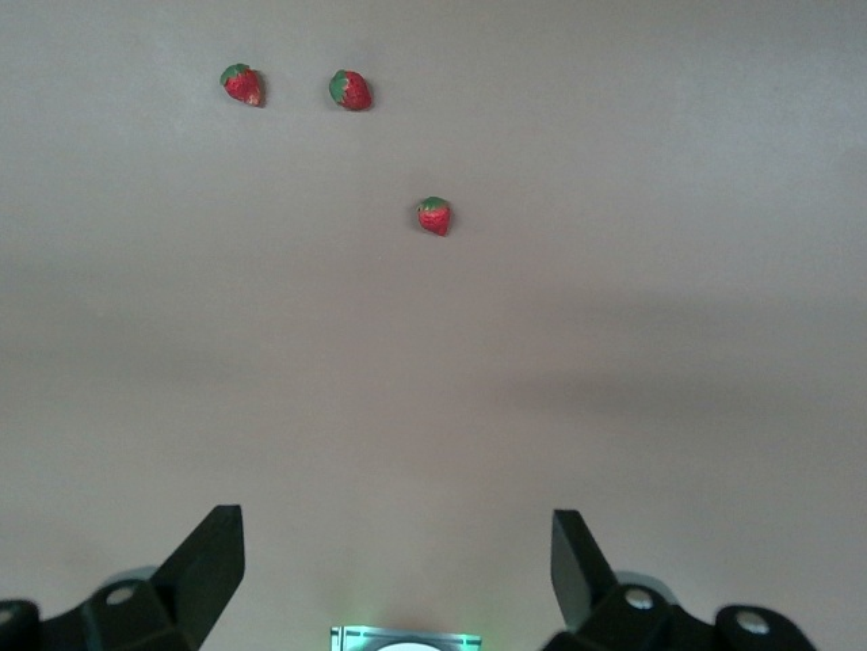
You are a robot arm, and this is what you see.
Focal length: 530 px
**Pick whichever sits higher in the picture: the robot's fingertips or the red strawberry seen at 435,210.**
In the picture, the red strawberry seen at 435,210 appears higher than the robot's fingertips.

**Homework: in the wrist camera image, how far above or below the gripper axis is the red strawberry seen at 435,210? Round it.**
In the gripper's frame, the red strawberry seen at 435,210's up/down displacement from the approach line is 13 centimetres up.

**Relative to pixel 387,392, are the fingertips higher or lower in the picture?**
The fingertips are lower in the picture.

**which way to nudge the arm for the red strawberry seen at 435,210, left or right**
The side of the gripper that the red strawberry seen at 435,210 is on is the right.

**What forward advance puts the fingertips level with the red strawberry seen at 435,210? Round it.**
For the fingertips to be even with the red strawberry seen at 435,210, the arm must advance 35 centimetres.

